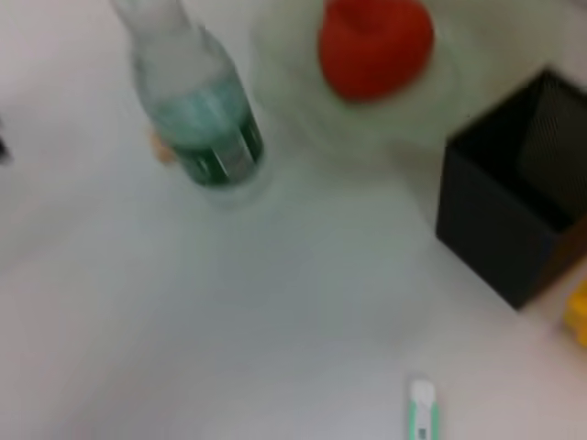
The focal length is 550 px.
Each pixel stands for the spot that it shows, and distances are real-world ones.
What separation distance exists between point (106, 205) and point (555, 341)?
0.310 metres

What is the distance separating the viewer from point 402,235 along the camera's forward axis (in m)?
0.361

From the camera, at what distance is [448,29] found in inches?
16.77

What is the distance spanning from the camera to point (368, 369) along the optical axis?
325mm

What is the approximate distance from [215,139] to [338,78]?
0.373ft

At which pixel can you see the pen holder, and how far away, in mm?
[509, 211], 264 mm

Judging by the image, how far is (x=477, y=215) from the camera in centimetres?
29.3

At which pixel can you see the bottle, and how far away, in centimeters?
(196, 118), 32.1 centimeters

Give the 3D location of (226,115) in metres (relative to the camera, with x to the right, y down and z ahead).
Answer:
(-0.044, -0.063, 0.330)

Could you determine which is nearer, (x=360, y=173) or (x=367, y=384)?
(x=367, y=384)

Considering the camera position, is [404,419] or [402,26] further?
[402,26]

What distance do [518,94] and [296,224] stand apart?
0.162 metres

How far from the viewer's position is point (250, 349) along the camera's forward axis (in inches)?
13.42

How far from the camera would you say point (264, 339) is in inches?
13.49

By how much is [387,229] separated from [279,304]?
0.283 ft

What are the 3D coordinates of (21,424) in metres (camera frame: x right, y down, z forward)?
(-0.169, 0.124, 0.341)

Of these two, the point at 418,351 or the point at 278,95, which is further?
the point at 278,95

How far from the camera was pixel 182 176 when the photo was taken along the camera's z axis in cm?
41.1

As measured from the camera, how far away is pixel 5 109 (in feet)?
1.551
